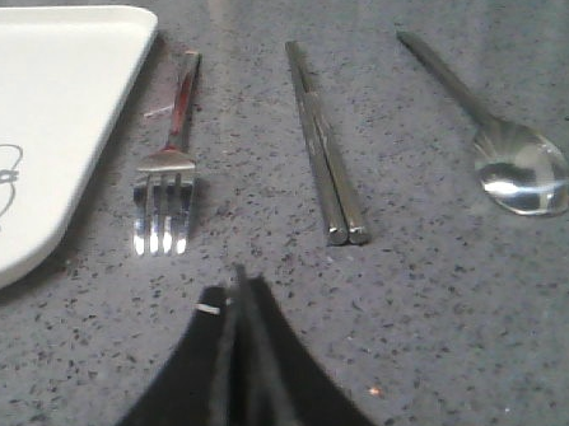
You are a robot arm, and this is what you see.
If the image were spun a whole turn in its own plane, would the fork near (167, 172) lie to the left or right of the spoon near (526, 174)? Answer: left
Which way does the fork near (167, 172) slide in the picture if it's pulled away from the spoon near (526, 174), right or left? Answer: left
